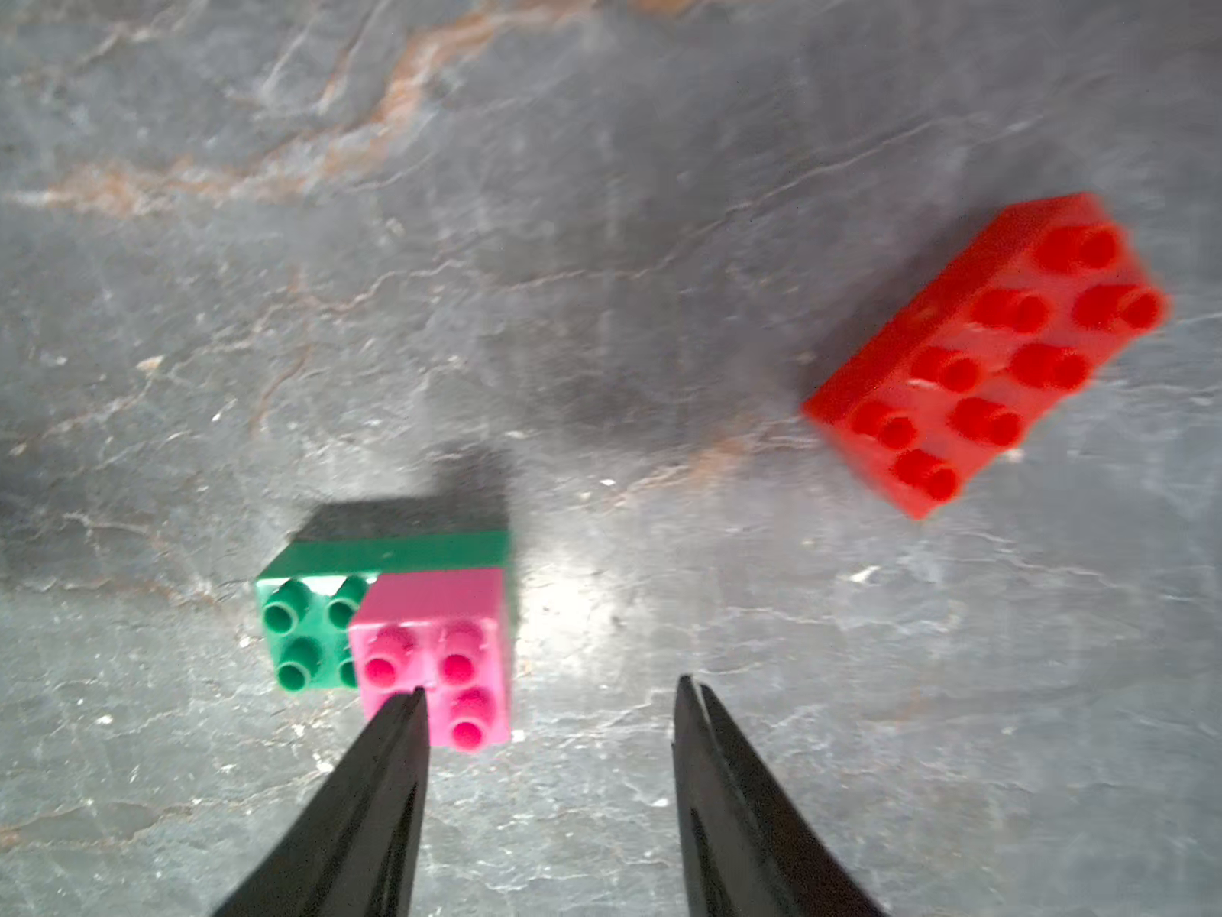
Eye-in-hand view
distance from the pink brick located at (428,628) to the green brick located at (311,587): 1.6 inches.
the pink brick located at (428,628) width (real): 1.3 inches.
